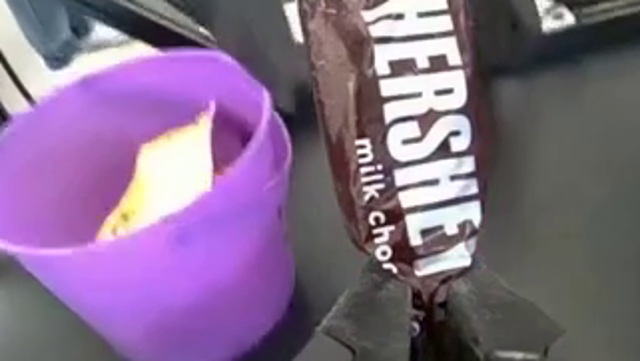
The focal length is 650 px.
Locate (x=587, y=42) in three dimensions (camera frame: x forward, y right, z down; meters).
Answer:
(0.483, 0.205, -0.105)

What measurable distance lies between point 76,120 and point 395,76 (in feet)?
1.000

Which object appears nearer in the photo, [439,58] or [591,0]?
[439,58]

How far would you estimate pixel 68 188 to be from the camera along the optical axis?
0.362 metres

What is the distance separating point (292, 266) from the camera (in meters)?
0.360

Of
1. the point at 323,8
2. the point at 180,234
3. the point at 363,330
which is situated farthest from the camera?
the point at 180,234

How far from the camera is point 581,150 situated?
401mm

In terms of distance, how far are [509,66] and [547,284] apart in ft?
0.692

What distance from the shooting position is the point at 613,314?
12.17 inches

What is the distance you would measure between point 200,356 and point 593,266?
8.25 inches

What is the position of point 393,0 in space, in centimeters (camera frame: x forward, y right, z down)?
(9.3, 1.1, -2.6)

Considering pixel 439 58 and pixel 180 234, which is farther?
pixel 180 234

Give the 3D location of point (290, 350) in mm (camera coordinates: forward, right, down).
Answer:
(339, -15, 89)

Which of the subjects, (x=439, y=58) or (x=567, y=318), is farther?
(x=567, y=318)

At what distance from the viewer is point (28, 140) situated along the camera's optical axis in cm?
34.5

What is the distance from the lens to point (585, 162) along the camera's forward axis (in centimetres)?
39.1

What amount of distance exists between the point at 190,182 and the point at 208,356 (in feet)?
0.297

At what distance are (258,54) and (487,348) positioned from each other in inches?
3.36

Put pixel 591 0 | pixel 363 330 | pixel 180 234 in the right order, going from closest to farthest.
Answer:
pixel 363 330, pixel 180 234, pixel 591 0

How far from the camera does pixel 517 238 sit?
0.360 metres

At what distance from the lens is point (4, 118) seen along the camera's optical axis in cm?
49.1

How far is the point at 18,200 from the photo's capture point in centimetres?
33.3

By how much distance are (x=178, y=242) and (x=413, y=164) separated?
0.603 feet
